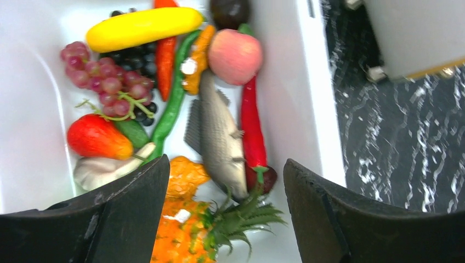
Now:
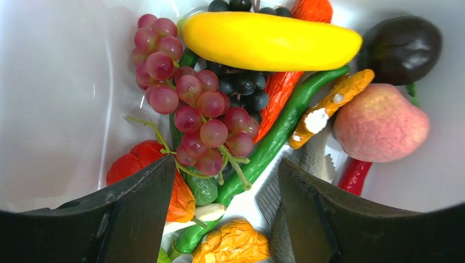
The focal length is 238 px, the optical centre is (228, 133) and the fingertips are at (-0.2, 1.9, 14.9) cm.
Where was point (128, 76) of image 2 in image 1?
[66, 81]
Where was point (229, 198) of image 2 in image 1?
[160, 138]
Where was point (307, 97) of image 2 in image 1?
[183, 57]
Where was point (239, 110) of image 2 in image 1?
[130, 73]
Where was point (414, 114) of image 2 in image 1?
[238, 37]
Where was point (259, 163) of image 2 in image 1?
[171, 109]
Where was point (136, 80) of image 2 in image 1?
[70, 80]
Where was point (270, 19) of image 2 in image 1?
[132, 14]
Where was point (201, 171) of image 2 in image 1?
[117, 113]
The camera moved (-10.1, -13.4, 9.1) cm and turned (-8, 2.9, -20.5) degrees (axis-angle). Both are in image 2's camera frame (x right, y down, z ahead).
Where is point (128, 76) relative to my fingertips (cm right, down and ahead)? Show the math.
Same point in image 1: (66, 81)
Lens distortion: small
Without the rotation = (66, 81) rotated by (8, -2.9, 20.5) degrees = (75, -19)
Shift in y = -19 − 76 = -95 px
Pixels from centre = -19 − 133 = -152 px
Depth = (focal length × move down − pixels from centre × move ahead) ÷ shift = (238 × (-13.4) − (-152) × 9.1) ÷ (-95) = (-3189.2 − (-1383.2)) ÷ (-95) = -1806 ÷ (-95) = 19.0 cm
Right of the camera = (x − centre x) × depth ÷ focal length = (128 − 228) × 19.0 ÷ 238 = -8.0 cm
Down from the camera = (y − centre y) × depth ÷ focal length = (76 − 133) × 19.0 ÷ 238 = -4.6 cm
From the fingertips = (right, down, depth) − fingertips = (-8.0, -4.6, 19.0) − (-0.2, 1.9, 14.9) = (-7.8, -6.5, 4.1) cm
Between the fingers? no
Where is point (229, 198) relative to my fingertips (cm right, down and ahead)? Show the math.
Same point in image 1: (160, 138)
Lens distortion: small
Without the rotation = (160, 138) rotated by (8, -2.9, 20.5) degrees = (155, 78)
Shift in y = 78 − 198 = -120 px
Pixels from centre = 78 − 133 = -55 px
Depth = (focal length × move down − pixels from centre × move ahead) ÷ shift = (238 × (-13.4) − (-55) × 9.1) ÷ (-120) = (-3189.2 − (-500.5)) ÷ (-120) = -2688.7 ÷ (-120) = 22.4 cm
Right of the camera = (x − centre x) × depth ÷ focal length = (229 − 228) × 22.4 ÷ 238 = 0.1 cm
Down from the camera = (y − centre y) × depth ÷ focal length = (198 − 133) × 22.4 ÷ 238 = 6.1 cm
From the fingertips = (right, down, depth) − fingertips = (0.1, 6.1, 22.4) − (-0.2, 1.9, 14.9) = (0.3, 4.2, 7.5) cm
Between the fingers? no
